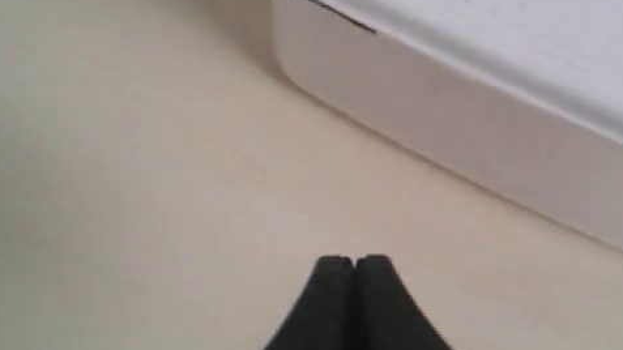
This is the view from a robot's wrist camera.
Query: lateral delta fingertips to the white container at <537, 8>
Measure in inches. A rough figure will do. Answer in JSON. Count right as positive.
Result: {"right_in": 2}
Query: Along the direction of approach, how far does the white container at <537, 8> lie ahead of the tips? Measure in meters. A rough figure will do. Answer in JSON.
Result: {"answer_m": 0.08}
